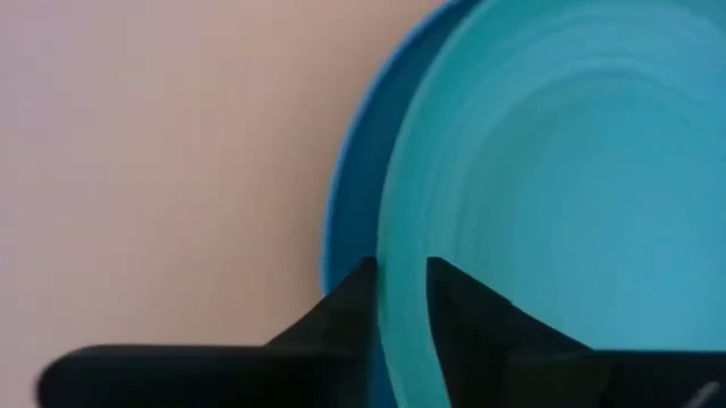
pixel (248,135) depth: 144 mm
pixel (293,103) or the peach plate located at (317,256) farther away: Not visible
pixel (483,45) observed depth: 127 mm
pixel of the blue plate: (353,194)
